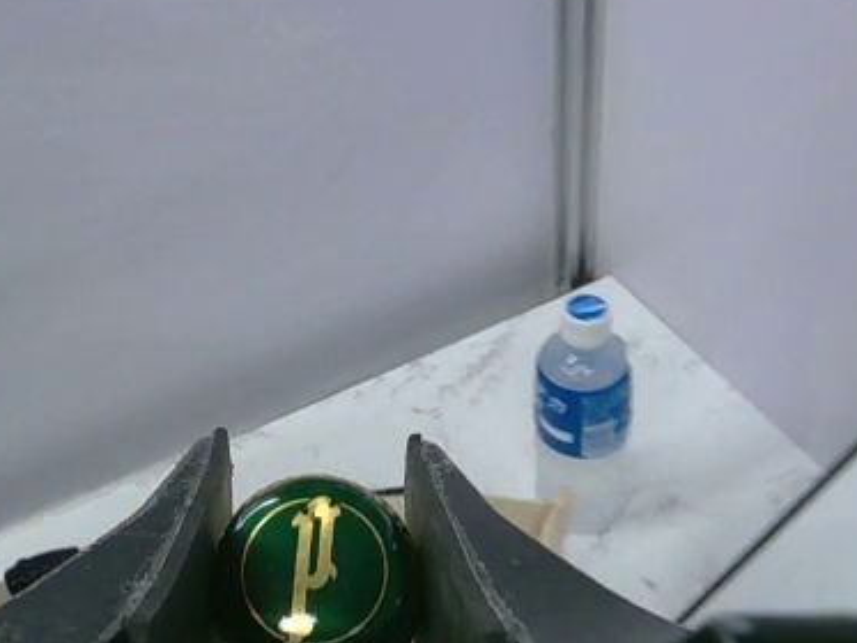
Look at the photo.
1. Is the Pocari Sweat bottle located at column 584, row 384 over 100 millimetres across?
no
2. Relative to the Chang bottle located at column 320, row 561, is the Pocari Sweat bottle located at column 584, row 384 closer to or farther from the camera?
farther
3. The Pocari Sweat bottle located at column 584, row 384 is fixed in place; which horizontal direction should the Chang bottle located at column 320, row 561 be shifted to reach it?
right
